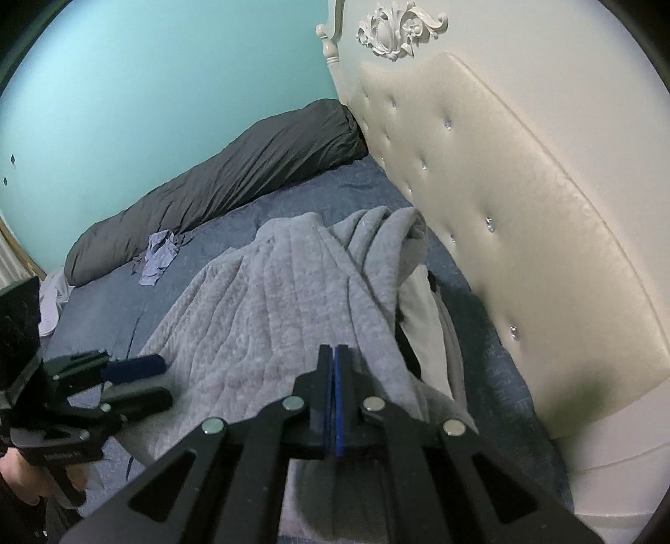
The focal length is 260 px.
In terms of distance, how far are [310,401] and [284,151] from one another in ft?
2.694

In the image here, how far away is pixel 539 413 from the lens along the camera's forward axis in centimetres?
20.1

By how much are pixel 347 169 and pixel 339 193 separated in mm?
126

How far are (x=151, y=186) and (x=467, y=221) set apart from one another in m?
1.362

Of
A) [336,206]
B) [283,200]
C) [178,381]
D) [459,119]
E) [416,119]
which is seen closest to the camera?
[178,381]

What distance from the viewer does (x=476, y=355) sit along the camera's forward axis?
0.949 feet

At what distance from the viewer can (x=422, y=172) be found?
39.5cm

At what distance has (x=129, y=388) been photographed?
139 millimetres

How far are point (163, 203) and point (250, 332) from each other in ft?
3.398

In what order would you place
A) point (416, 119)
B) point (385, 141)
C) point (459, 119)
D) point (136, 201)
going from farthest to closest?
point (136, 201) → point (385, 141) → point (416, 119) → point (459, 119)

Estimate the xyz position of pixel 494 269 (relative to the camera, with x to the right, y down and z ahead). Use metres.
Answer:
(0.194, -0.025, 0.270)

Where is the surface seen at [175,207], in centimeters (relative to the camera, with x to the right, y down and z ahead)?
(-63.3, -32.5, 83.6)

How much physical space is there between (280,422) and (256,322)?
0.328 feet

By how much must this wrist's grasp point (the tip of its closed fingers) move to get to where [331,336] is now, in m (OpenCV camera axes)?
(-0.004, -0.012, 0.006)

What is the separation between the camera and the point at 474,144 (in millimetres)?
212

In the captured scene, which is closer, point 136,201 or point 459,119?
point 459,119

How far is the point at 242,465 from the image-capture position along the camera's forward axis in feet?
0.169

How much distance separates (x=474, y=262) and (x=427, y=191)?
0.168 metres

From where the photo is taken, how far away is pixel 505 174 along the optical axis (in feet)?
0.600

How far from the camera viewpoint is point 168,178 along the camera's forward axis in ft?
3.206

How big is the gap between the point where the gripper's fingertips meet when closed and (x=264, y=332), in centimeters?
5.3

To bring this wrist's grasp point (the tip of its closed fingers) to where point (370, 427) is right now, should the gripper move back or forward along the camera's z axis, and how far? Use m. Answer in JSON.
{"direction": "back", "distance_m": 0.057}

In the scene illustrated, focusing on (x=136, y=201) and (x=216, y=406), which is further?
(x=136, y=201)

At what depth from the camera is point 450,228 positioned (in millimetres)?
370

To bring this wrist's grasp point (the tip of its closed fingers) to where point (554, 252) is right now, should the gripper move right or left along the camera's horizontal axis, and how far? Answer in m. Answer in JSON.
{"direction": "right", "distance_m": 0.176}

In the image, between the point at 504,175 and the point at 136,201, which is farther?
the point at 136,201

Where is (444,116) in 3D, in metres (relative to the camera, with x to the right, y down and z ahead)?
(0.133, -0.212, 0.241)
